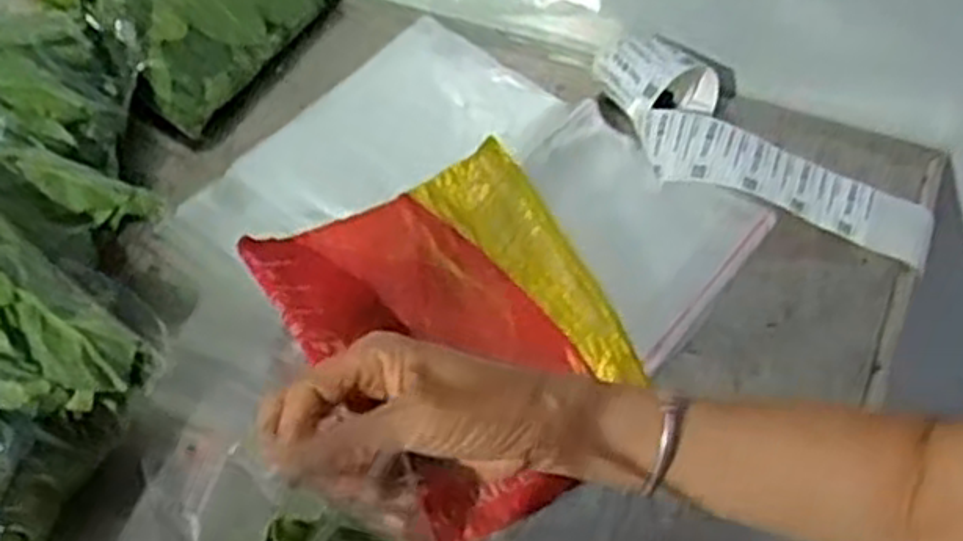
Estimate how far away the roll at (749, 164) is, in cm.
86.7
